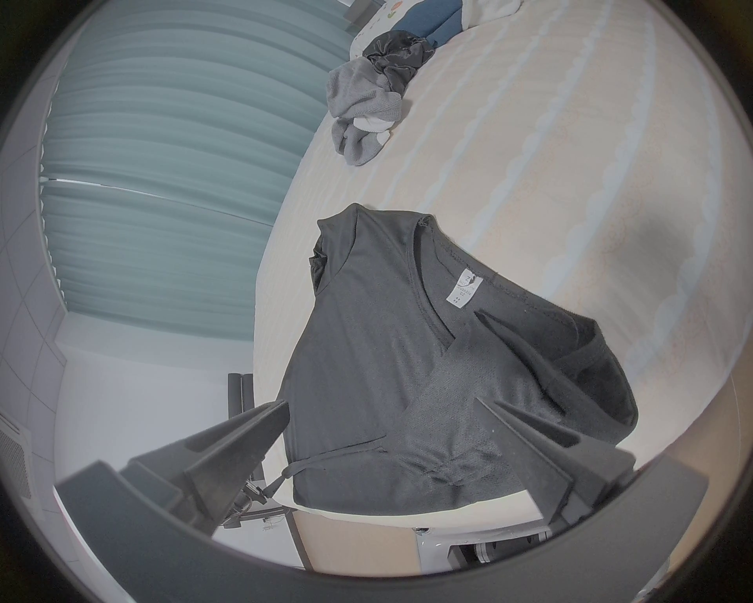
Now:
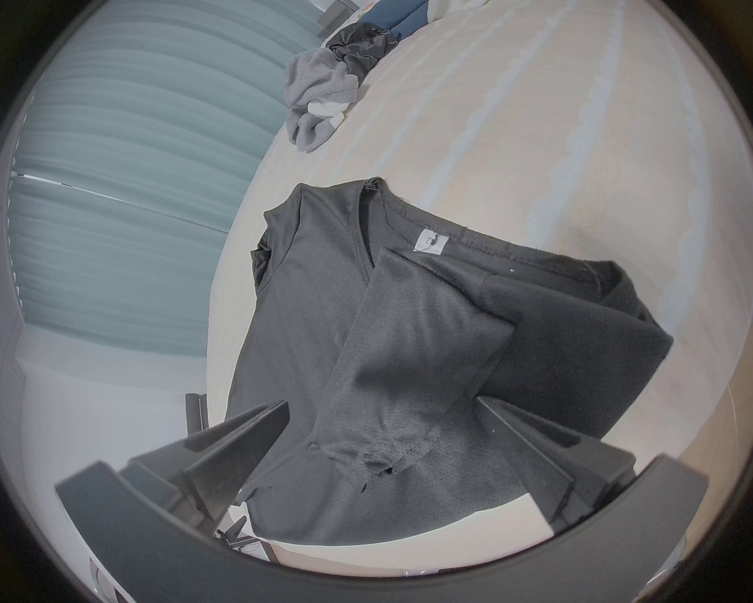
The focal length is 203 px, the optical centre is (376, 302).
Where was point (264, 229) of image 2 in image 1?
[317, 235]
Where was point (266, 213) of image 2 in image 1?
[319, 222]
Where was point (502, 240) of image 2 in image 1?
[522, 287]
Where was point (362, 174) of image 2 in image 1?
[413, 206]
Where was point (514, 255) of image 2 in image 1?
[528, 300]
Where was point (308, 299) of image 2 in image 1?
[368, 308]
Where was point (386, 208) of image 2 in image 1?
[435, 243]
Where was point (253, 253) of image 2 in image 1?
[311, 260]
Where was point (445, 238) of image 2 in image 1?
[480, 279]
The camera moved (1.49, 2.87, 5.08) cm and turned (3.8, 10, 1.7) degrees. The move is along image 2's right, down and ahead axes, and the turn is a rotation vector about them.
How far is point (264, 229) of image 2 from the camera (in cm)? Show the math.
In image 1: (317, 235)
Lens distortion: too large to triangulate
Estimated depth ≈ 39.0 cm
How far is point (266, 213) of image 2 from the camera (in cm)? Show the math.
In image 1: (319, 222)
Lens distortion: too large to triangulate
Estimated depth ≈ 34.1 cm
